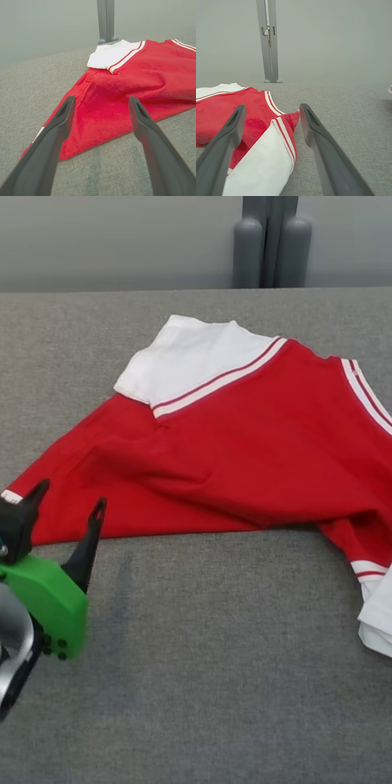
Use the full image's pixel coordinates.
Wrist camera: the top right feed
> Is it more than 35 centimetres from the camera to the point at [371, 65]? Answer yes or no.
Yes.
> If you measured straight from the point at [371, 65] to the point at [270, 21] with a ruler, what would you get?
51.5 centimetres.
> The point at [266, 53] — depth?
66.5 centimetres.
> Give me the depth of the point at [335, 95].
36.8 centimetres.
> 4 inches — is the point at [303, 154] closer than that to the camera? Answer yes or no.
No.
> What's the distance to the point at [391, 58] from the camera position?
68.4 centimetres.
